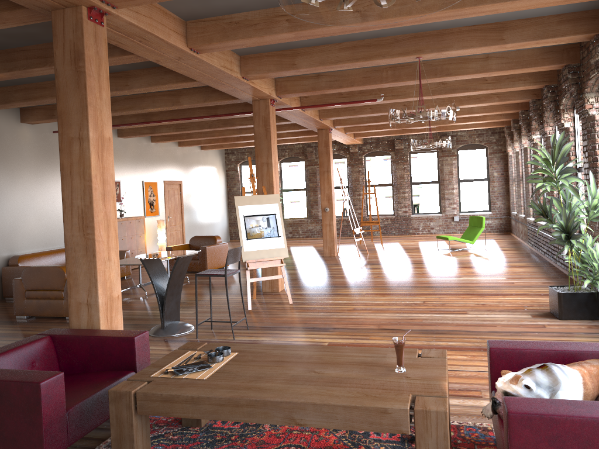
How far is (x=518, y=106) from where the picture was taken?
1130 cm

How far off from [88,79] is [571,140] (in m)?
7.34

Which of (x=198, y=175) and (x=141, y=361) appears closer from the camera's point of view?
(x=141, y=361)

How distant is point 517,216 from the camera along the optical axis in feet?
46.6

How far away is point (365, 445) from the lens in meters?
3.10

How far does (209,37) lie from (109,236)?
91.8 inches

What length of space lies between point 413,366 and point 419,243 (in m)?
11.9

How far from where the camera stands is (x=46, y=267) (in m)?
7.12

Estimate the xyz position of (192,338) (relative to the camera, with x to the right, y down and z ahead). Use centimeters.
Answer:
(-120, 154, 579)

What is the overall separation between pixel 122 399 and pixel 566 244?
4.77 meters

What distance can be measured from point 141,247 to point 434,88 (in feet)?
25.1

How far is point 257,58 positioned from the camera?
6.70m

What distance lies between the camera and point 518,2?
4529 millimetres

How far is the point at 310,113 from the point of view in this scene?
33.9ft

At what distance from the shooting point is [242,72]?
676 centimetres

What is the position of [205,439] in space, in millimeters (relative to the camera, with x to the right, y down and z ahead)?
(-598, 1516, 3280)

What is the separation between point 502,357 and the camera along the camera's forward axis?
2980mm

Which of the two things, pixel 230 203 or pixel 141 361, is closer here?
pixel 141 361

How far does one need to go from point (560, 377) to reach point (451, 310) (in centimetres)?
402

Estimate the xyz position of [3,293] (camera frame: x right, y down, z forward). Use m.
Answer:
(-5.03, 1.59, 8.82)

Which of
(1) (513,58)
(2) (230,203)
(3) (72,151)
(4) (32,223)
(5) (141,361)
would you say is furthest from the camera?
(2) (230,203)

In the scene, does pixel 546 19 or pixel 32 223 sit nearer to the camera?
pixel 546 19

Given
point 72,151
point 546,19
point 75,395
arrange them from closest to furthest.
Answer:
point 75,395 < point 72,151 < point 546,19
